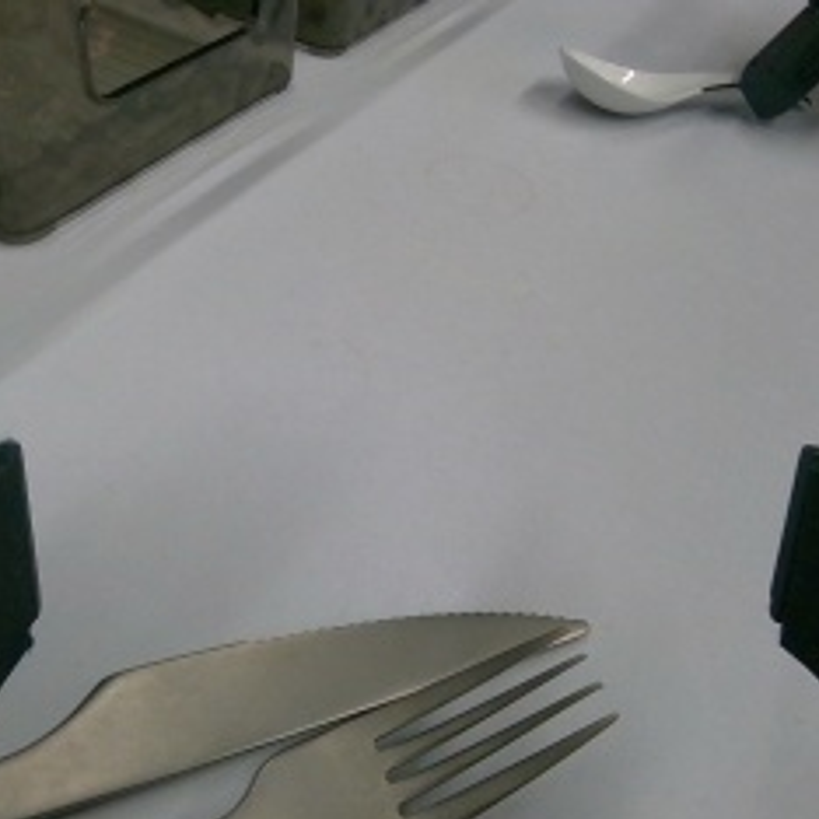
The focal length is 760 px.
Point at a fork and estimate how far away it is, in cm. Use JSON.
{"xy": [344, 785], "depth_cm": 13.5}
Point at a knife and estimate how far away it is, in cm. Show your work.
Position in the image: (190, 708)
Edge pixels: (217, 648), (251, 747)
Apparent span = √((251 − 217)² + (747 − 648)²) = 105 px
Real span ≈ 2.0 cm
Depth = focal length × real span / apparent span = 760 × 2.0 / 105 = 14.5 cm
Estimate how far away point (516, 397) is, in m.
0.207
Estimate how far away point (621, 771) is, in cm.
14.3
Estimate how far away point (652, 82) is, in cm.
32.5
